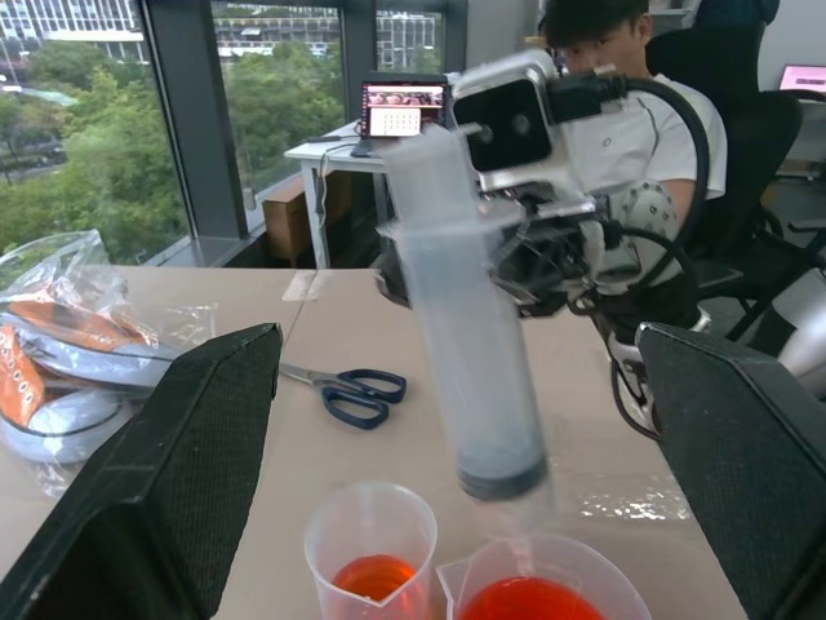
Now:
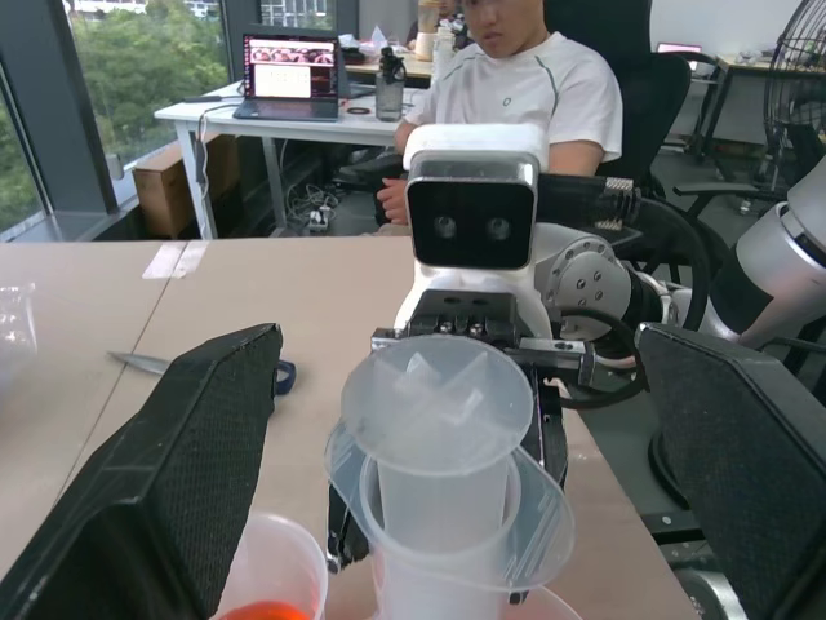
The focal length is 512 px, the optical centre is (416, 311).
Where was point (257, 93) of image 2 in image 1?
[372, 133]
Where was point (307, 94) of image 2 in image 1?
[417, 133]
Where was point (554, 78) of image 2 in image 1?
[655, 119]
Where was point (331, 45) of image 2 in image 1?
[440, 89]
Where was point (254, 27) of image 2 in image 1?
[372, 75]
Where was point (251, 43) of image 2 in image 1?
[368, 89]
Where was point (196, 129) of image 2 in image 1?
[318, 167]
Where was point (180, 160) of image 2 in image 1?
[302, 193]
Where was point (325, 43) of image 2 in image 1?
[435, 86]
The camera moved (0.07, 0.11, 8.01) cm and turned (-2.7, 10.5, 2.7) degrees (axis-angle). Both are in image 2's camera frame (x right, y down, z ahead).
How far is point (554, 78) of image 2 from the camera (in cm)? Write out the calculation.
Match in image 1: (655, 119)
Lens distortion: small
With the camera's turn undone = (655, 119) rotated by (2.7, -10.5, -2.7) degrees = (543, 96)
Parallax in y = 96 - 78 = 18 px
Pixels from centre = 96 - 311 = -215 px
Depth = (focal length * move down - pixels from centre * move ahead) / parallax = (512 * 0.11 - (-215) * 8.01) / 18 = (56.32 - (-1722.15)) / 18 = 1778.47 / 18 = 98.8 cm
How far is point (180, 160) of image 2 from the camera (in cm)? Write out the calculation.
Match in image 1: (302, 193)
Lens distortion: small
With the camera's turn undone = (302, 193) rotated by (2.7, -10.5, -2.7) degrees = (189, 167)
Parallax in x = 189 - 180 = 9 px, too small to triangulate
Depth ≈ 157.6 cm
